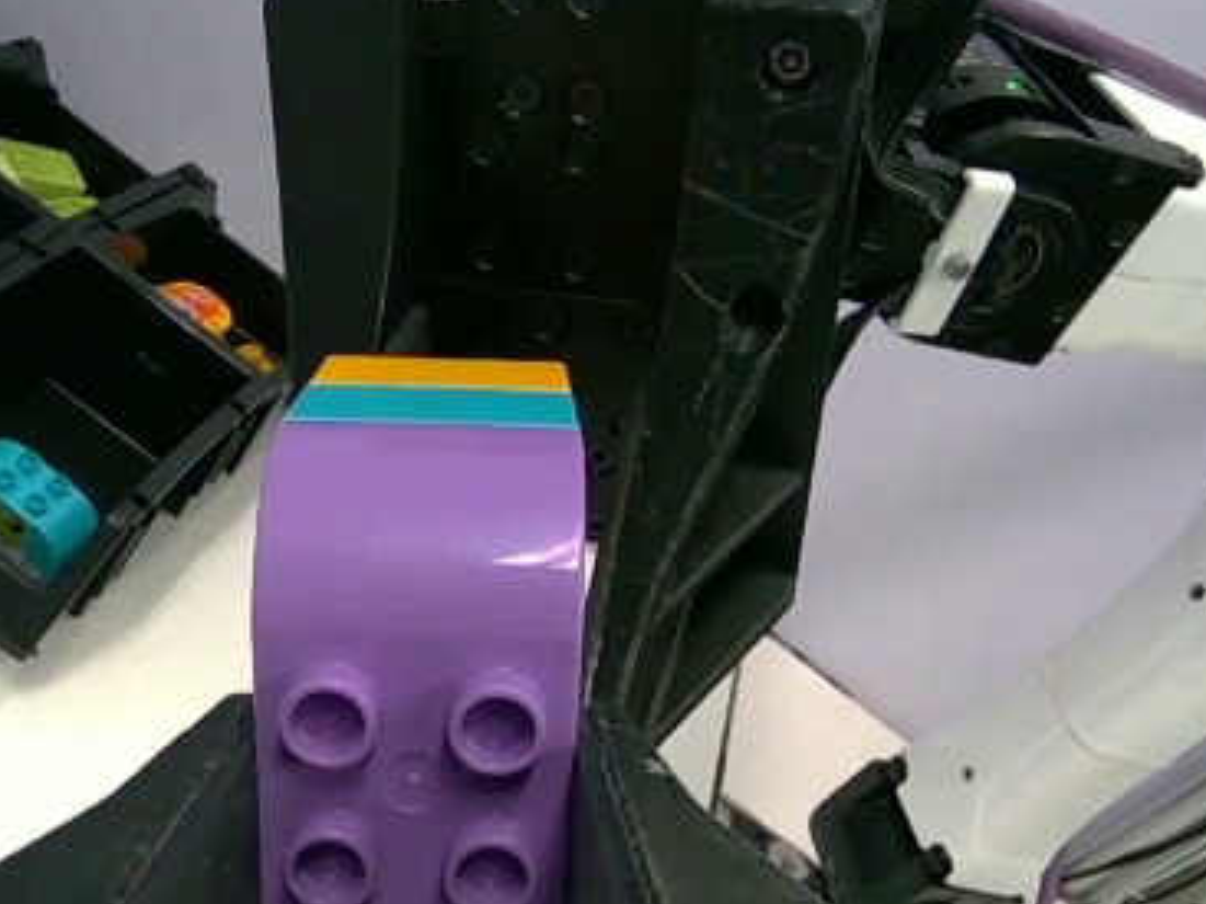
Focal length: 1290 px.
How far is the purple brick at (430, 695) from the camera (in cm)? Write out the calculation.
Physical size ≈ 3.0 cm
Edges: (256, 687), (578, 702)
Apparent size = √((578 − 256)² + (702 − 687)²) = 322 px
Depth = focal length × physical size / apparent size = 1290 × 3.0 / 322 = 12.0 cm
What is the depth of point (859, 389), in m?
0.793
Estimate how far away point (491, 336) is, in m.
0.214
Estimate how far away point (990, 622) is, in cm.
84.9
